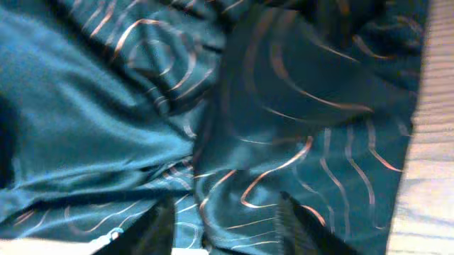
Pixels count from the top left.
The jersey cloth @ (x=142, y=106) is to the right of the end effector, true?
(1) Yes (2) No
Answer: 2
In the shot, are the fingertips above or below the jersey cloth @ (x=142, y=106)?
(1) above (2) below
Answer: 2
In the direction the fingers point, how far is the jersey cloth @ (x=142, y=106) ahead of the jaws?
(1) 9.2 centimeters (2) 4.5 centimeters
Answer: 1
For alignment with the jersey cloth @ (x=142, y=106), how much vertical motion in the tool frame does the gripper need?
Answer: 1.3 centimeters up
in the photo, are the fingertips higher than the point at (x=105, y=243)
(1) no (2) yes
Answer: 2
